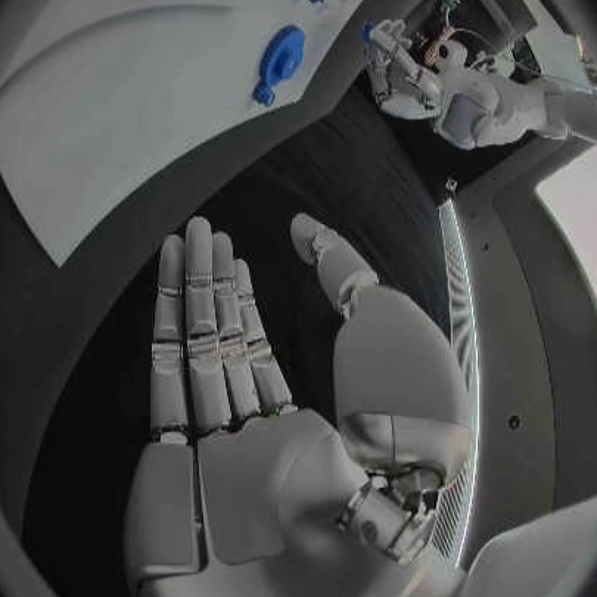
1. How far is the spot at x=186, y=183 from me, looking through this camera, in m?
roughly 0.207m
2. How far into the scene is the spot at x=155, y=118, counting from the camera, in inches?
roughly 3.8in
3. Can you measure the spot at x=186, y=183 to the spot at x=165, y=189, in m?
roughly 0.037m
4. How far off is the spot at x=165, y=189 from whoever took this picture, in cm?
roughly 17.6cm
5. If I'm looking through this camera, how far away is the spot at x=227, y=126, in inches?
roughly 7.3in
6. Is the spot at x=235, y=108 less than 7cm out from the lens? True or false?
false
